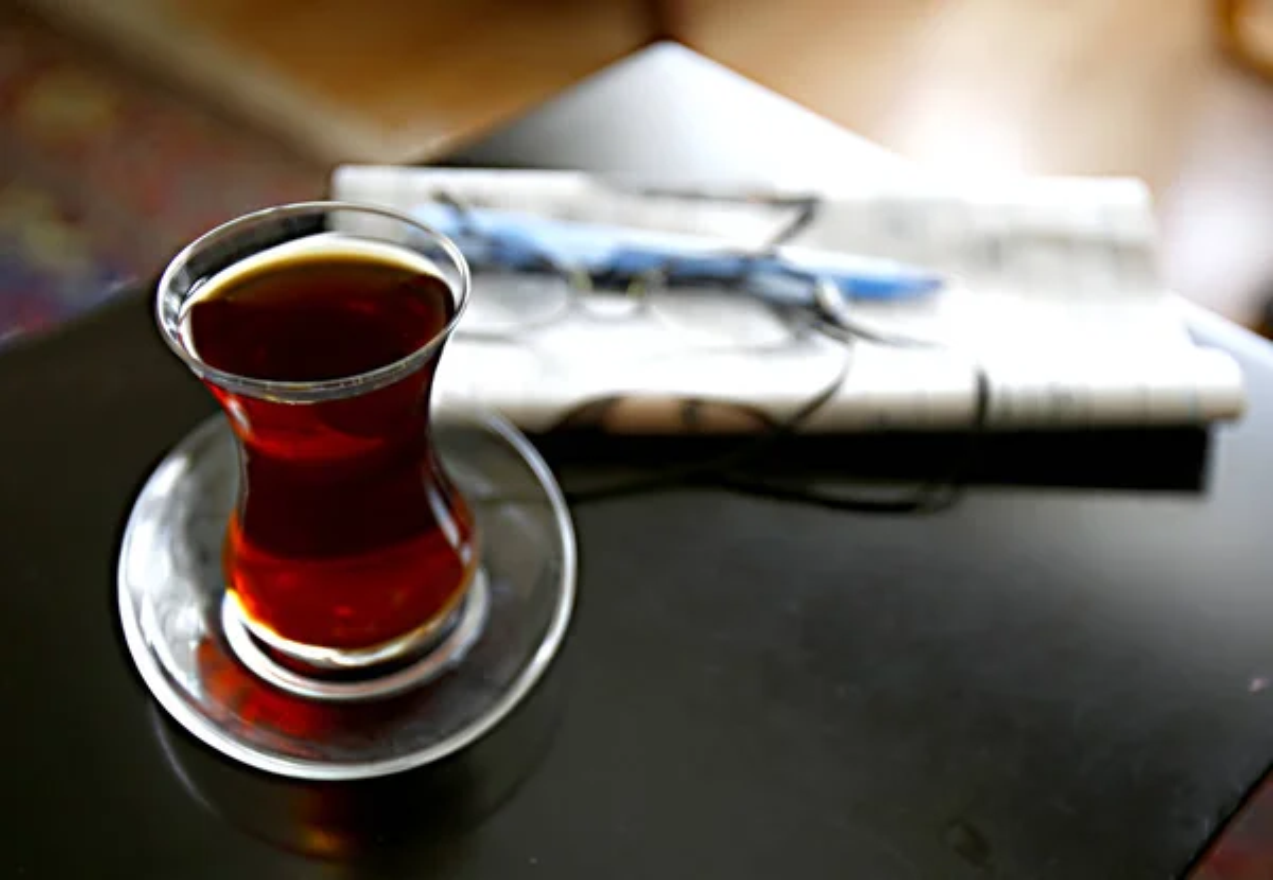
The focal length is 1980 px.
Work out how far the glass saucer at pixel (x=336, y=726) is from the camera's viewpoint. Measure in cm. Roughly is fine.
Approximately 48 cm

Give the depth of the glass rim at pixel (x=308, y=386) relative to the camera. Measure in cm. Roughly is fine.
Approximately 44 cm

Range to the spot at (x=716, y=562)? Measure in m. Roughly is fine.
Approximately 0.53 m

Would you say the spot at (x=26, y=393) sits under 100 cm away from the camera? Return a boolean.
True

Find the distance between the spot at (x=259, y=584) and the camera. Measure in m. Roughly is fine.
Approximately 0.49 m

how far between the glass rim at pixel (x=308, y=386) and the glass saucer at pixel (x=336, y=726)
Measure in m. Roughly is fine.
Approximately 0.09 m

